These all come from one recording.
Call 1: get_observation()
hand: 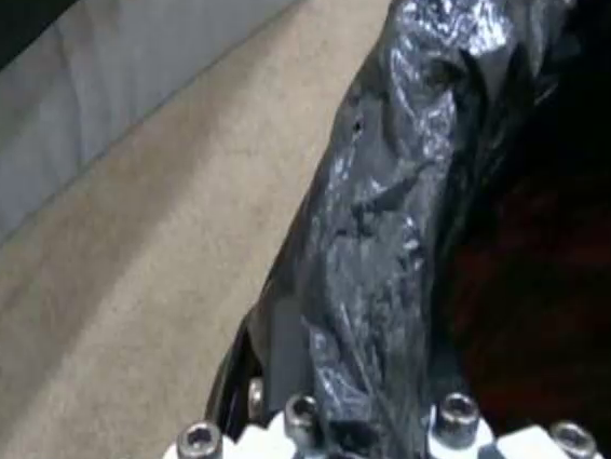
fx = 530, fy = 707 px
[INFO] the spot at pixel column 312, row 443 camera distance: 9.1 cm
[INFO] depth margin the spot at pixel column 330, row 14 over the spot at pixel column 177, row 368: 32.6 cm
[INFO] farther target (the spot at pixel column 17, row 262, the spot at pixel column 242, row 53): the spot at pixel column 242, row 53
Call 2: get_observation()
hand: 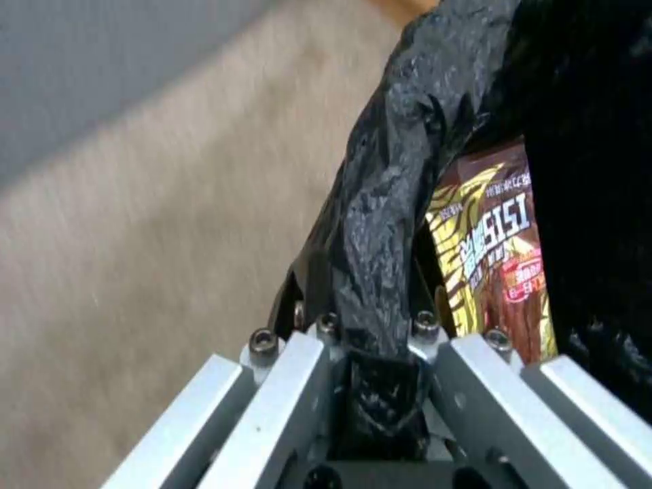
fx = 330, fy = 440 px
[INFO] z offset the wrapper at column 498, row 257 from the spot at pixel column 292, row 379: 10.8 cm
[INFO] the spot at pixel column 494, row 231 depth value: 18.2 cm
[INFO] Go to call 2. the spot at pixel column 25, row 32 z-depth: 31.2 cm
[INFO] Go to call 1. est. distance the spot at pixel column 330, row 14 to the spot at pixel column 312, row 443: 77.0 cm
